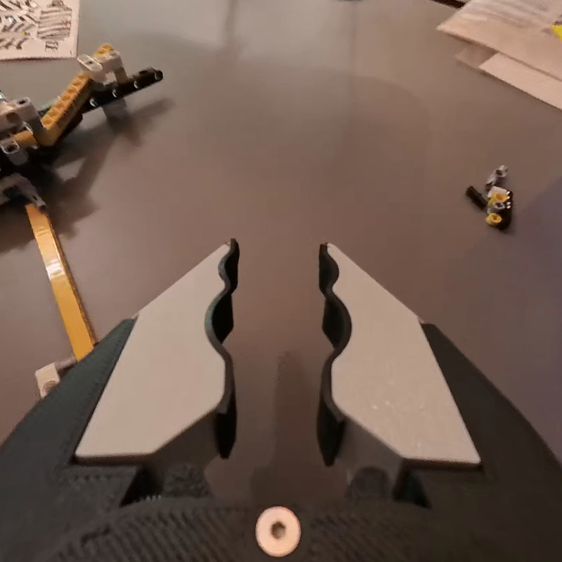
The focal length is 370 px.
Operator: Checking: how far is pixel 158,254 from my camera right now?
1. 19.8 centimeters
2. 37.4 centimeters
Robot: 1. 19.8 centimeters
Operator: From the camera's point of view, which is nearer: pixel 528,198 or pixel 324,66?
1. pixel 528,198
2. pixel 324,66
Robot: 1. pixel 528,198
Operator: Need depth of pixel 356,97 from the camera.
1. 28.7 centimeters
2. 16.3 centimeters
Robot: 1. 28.7 centimeters
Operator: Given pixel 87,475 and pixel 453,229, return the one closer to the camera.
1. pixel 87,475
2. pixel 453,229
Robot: 1. pixel 87,475
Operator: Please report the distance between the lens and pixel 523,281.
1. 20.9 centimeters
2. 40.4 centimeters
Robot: 1. 20.9 centimeters
